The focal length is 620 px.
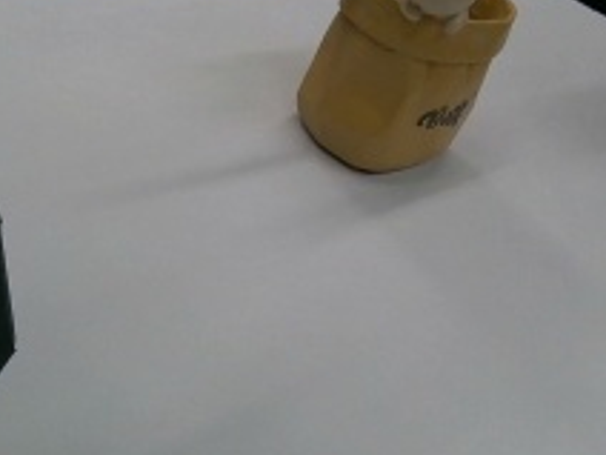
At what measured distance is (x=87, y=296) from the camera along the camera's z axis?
0.20 metres

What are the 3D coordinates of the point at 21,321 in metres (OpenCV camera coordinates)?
(-0.087, 0.029, 0.185)

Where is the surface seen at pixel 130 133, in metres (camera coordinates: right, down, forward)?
(-0.076, -0.042, 0.268)

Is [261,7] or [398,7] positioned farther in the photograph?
[261,7]

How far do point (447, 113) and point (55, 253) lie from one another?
177 mm

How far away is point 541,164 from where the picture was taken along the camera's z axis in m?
0.34

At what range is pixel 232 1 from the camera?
396mm

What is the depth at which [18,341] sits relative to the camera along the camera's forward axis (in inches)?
7.06

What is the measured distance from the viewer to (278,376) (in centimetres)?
19.8

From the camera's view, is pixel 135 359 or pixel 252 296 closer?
pixel 135 359

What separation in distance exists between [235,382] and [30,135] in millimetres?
138

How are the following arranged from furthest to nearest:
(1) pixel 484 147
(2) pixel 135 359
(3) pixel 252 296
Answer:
(1) pixel 484 147, (3) pixel 252 296, (2) pixel 135 359

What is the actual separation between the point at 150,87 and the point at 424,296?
16.3cm

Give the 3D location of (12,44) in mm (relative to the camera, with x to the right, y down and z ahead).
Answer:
(-144, -91, 294)

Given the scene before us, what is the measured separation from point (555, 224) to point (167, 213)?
18.4 cm

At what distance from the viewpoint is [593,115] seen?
40.7 centimetres

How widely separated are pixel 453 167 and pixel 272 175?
0.326ft

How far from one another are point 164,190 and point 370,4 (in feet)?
0.37

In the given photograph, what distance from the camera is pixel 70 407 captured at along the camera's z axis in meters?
0.17

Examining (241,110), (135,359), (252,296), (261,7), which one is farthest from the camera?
(261,7)

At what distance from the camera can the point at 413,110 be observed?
27.0cm

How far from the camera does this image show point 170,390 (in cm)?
18.3

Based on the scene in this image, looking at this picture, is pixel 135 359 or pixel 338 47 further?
pixel 338 47
